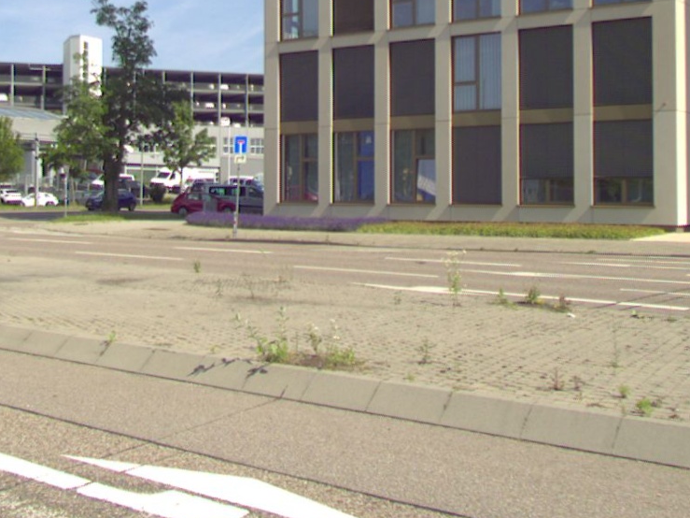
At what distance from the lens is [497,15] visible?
3621 cm

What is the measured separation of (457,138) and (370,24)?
615 cm

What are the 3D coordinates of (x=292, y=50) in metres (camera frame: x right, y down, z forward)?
(-2.29, -8.90, 40.31)

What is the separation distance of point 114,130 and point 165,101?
10.5 feet

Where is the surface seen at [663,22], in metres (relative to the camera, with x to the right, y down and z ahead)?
(10.97, -7.97, 33.07)

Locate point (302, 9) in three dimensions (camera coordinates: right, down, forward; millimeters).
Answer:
(-1837, -10668, 40393)

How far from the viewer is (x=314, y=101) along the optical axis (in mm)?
40144

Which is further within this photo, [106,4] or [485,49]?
[106,4]

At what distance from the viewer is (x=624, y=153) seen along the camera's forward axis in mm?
34138

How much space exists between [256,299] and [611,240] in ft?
72.6

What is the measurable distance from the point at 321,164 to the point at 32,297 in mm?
30225

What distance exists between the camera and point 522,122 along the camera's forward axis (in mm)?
35697

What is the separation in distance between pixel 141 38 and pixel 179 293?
135 ft

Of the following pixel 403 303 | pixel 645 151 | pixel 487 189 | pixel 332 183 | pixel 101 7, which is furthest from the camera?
pixel 101 7

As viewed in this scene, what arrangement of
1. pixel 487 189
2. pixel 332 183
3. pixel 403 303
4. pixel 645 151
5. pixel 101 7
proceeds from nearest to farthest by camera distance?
pixel 403 303 < pixel 645 151 < pixel 487 189 < pixel 332 183 < pixel 101 7

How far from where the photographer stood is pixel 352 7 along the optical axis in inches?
1536

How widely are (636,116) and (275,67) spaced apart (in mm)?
15340

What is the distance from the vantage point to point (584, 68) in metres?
34.5

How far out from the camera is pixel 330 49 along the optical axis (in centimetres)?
3935

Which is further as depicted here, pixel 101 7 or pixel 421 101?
pixel 101 7

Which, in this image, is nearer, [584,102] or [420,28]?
[584,102]

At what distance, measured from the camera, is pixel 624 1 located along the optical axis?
33927 millimetres

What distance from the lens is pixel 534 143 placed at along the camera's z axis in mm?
35651
